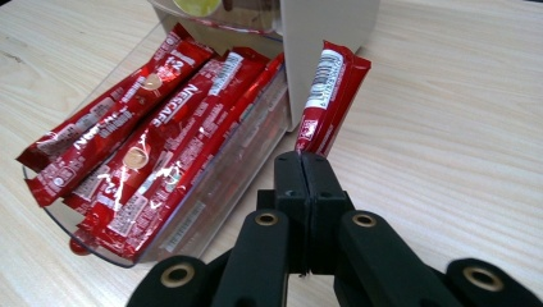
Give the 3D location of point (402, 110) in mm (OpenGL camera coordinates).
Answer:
(116, 38, -244)

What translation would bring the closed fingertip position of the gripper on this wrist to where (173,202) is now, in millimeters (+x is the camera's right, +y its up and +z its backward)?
(-61, -20, -35)

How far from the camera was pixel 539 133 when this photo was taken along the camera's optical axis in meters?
0.215

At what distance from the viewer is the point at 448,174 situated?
0.206 m

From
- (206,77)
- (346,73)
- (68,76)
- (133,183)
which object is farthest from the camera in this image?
(68,76)

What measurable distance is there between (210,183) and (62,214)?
0.294ft

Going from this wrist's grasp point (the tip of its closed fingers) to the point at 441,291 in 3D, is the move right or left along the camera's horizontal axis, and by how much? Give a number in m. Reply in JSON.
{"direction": "right", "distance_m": 0.020}

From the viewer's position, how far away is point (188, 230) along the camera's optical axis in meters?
0.167

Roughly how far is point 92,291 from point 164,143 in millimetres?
115

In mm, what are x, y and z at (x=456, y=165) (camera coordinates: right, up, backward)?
(141, -9, -210)

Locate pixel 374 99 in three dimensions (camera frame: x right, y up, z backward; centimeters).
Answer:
(9.5, 5.0, -25.6)

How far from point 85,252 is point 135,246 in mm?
52

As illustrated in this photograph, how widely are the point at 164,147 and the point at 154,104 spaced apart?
0.032m

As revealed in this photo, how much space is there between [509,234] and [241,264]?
8.05 inches

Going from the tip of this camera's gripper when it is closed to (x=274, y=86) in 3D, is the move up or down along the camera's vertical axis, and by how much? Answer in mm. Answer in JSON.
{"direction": "up", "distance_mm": 49}

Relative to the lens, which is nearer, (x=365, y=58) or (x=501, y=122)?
(x=501, y=122)

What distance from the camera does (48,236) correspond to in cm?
21.9

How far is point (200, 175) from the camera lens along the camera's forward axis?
0.502ft

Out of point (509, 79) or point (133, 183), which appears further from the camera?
point (509, 79)

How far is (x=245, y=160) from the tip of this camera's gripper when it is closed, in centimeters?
7.8

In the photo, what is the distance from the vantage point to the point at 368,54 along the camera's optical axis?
0.291 metres

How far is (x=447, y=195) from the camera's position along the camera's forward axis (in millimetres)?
198

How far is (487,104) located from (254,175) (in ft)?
0.684

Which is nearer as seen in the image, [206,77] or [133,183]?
[133,183]

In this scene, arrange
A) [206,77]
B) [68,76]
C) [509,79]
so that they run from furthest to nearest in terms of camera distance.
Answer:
[68,76] → [509,79] → [206,77]

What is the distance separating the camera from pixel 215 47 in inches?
8.43

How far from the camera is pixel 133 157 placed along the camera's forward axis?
176mm
